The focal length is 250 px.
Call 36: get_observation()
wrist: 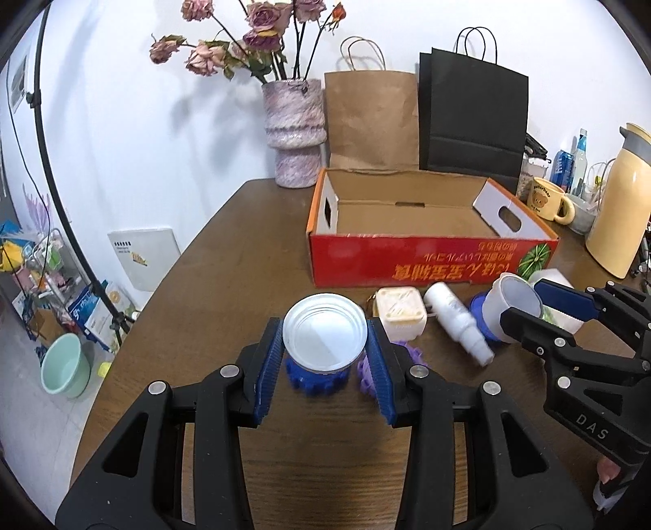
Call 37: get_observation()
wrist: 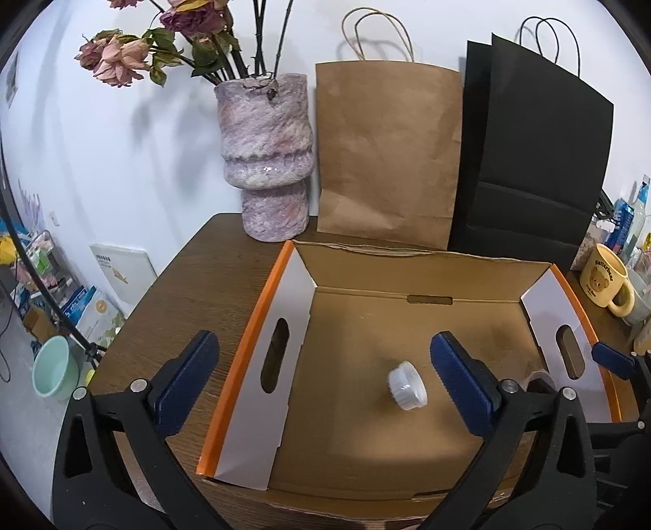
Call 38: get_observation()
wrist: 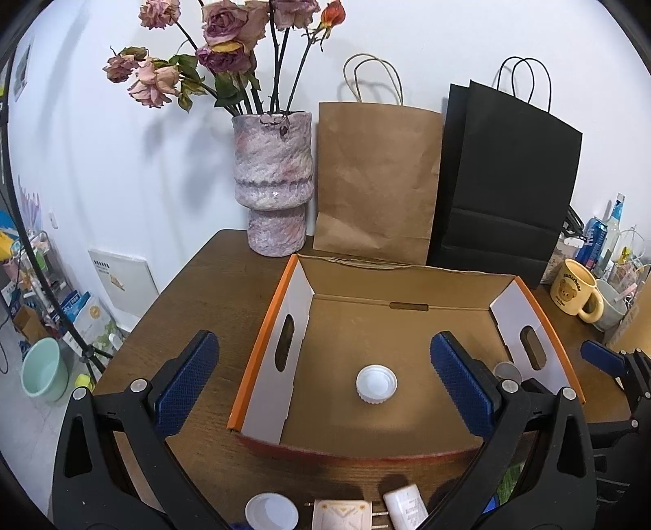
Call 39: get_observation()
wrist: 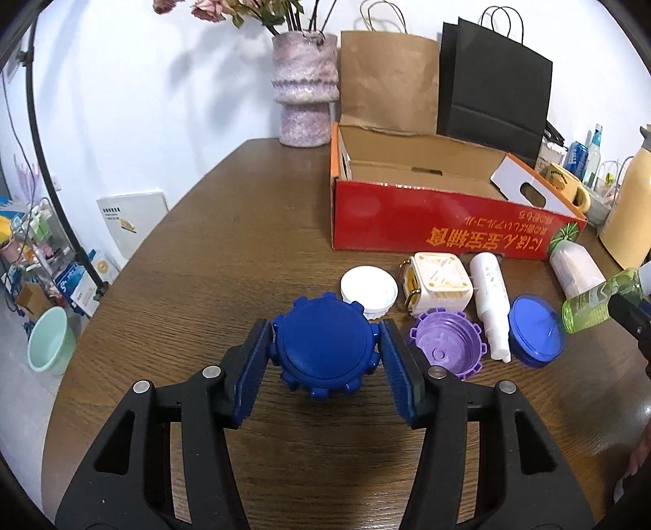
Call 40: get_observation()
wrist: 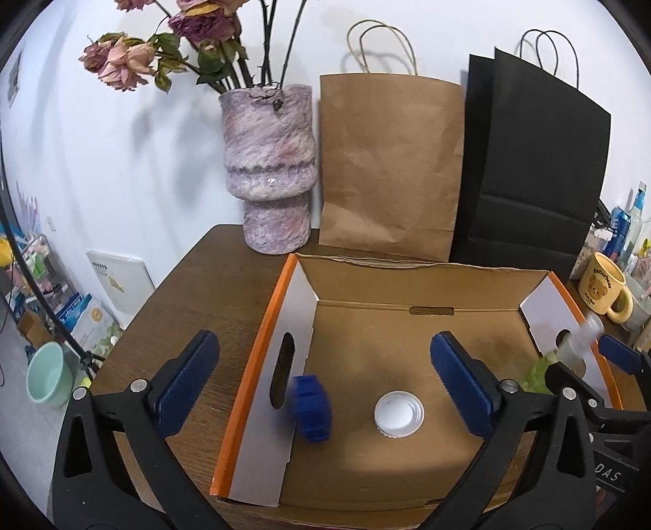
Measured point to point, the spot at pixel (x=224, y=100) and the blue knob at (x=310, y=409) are thirteen inches apart.
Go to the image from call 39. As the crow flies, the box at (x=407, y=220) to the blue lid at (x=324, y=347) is five inches.
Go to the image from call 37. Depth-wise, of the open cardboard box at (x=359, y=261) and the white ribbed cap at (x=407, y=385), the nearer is the white ribbed cap.
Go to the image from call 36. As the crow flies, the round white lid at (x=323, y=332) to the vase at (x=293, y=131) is seventeen inches.
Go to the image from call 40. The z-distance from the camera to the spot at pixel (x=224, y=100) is ten inches.
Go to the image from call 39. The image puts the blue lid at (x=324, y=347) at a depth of four inches.
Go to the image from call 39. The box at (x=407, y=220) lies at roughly eight inches from the camera.
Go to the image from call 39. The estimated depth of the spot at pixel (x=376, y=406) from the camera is five inches.
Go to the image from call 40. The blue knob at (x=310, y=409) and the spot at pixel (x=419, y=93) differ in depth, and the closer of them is the blue knob at (x=310, y=409).
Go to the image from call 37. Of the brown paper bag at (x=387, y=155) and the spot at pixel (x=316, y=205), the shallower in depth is the brown paper bag at (x=387, y=155).
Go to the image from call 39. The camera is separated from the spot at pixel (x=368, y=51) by fourteen inches.
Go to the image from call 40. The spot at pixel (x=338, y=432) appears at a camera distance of seven inches.
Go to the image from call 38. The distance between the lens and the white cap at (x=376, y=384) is nine inches.
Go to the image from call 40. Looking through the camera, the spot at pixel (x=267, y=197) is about twelve inches away.
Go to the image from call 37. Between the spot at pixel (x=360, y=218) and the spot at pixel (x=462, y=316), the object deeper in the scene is the spot at pixel (x=360, y=218).
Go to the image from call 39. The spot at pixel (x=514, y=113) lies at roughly thirteen inches from the camera.
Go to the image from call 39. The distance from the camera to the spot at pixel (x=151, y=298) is seven inches.
